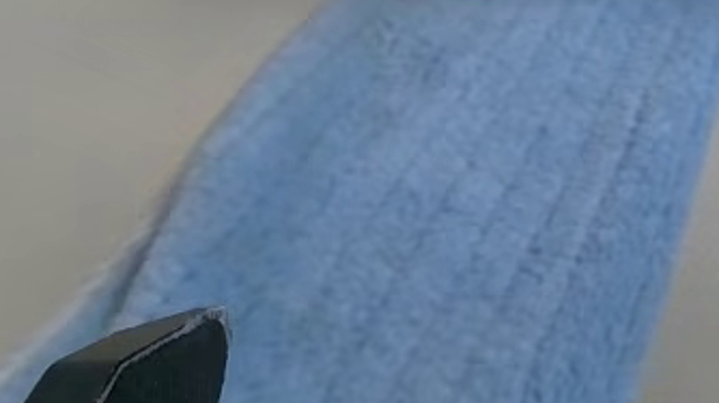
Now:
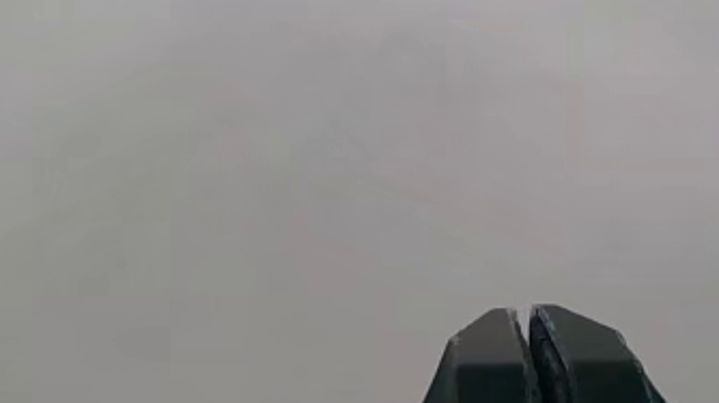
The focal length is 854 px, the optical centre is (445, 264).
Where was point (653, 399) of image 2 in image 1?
on the gripper
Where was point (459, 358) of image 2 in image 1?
on the gripper
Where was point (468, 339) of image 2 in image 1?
on the gripper
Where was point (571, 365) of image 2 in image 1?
on the gripper
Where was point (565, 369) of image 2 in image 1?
on the gripper
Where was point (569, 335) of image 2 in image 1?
on the gripper
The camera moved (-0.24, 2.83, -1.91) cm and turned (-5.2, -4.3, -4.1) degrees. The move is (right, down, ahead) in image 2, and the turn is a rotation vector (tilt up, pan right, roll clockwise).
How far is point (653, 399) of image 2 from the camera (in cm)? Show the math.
Same point in image 1: it moves with the camera, so can't triangulate
Depth by eye ≈ 7.3 cm
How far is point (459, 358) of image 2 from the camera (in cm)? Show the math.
Same point in image 1: it moves with the camera, so can't triangulate
Depth by eye ≈ 7.8 cm
